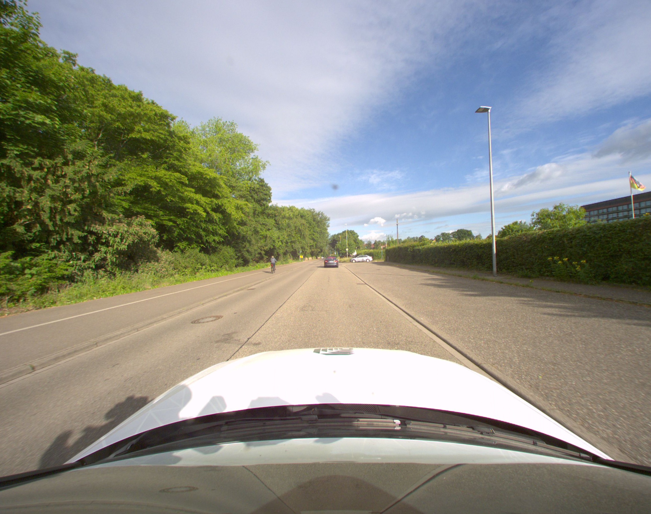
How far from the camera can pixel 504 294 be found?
322 inches

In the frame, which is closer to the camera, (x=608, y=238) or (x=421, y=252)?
(x=608, y=238)

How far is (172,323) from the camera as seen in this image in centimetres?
661

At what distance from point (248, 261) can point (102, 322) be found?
24.1 meters

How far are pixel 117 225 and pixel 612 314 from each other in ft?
52.9

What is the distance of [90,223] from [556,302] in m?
17.2

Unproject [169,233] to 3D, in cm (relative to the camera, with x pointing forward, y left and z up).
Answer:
(1975, 1302, 173)

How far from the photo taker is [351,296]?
933 centimetres

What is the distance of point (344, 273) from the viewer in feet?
70.7

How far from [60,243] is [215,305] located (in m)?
7.51

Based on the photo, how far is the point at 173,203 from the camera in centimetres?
1573

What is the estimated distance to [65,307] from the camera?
8.20 m

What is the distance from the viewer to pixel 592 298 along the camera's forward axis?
22.0 ft

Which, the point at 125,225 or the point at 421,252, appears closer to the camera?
the point at 125,225

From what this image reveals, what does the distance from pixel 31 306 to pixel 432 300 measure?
12789mm

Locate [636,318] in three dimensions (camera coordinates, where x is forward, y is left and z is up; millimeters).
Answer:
(4798, -6032, -1231)

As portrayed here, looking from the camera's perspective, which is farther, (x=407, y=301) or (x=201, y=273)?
(x=201, y=273)

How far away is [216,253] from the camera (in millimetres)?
22774

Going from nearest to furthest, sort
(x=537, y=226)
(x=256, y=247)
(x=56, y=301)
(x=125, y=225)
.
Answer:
(x=56, y=301), (x=125, y=225), (x=537, y=226), (x=256, y=247)

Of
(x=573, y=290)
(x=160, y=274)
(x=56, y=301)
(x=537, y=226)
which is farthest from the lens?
(x=160, y=274)

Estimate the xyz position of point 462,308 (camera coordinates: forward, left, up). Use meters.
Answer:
(6.55, -3.57, -1.41)

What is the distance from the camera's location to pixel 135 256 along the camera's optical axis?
13351 mm

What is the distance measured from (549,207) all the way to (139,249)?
2192 cm
